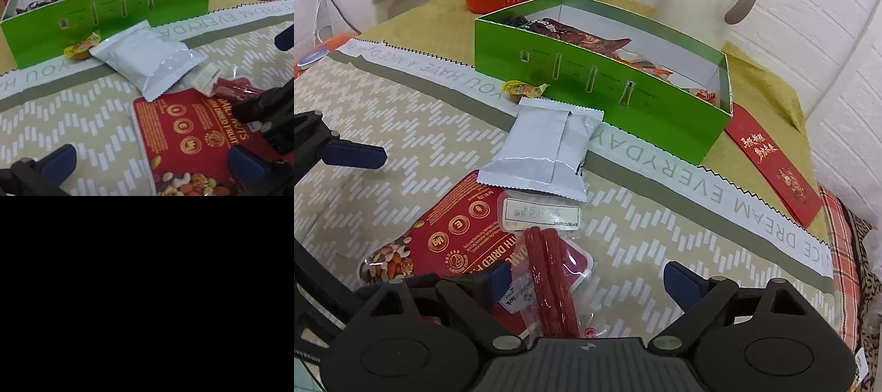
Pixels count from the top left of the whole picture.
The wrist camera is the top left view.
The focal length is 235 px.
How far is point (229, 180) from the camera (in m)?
0.136
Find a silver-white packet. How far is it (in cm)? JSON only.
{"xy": [147, 60], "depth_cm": 20.8}
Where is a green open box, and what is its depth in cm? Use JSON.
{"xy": [109, 6], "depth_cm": 25.8}
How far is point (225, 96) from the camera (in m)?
0.187
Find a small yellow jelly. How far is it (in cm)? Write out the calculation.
Position in the image: (81, 47)
Edge pixels: (68, 57), (101, 39)
Span in the image = √((101 - 68)² + (57 - 39)²) = 38 px
Actual span ≈ 4.2 cm
Distance = focal length × actual span / span in the image = 235 × 4.2 / 38 = 26.0 cm
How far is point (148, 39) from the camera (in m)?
0.228
